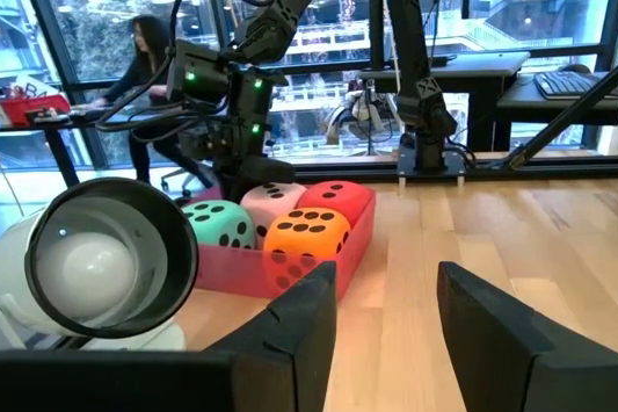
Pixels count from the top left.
Is the green die seen at (220, 221) within 21 cm of the gripper's fingertips by straight-line distance? (Y/N)
N
Answer left or right: which side of the hand is the pink die seen at (271, 199) on in the photo?
left
In image coordinates, is the red die seen at (343, 196) located right or left of the green die seen at (220, 221)?
right
